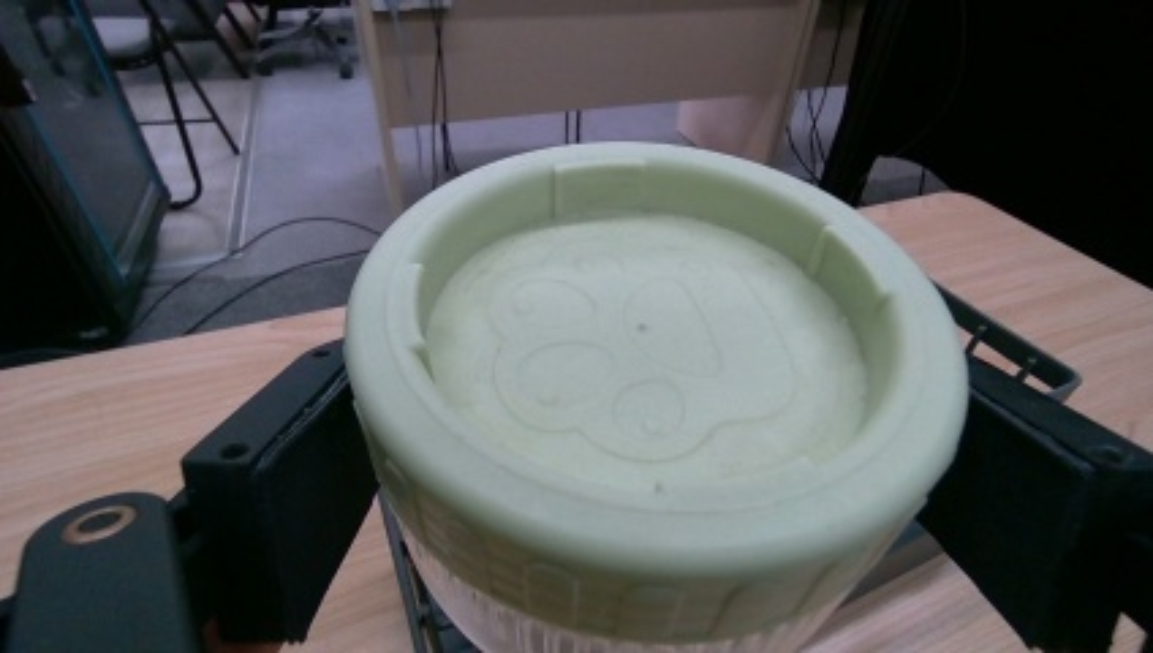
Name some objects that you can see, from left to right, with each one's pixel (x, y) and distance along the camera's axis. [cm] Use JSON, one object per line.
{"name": "beige desk", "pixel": [72, 431], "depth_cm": 29.7}
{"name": "office chair", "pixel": [131, 44], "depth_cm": 151.5}
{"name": "office chair", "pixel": [273, 42], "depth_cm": 290.9}
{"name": "beige desk", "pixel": [743, 61], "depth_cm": 166.1}
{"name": "office chair", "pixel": [1037, 110], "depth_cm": 115.8}

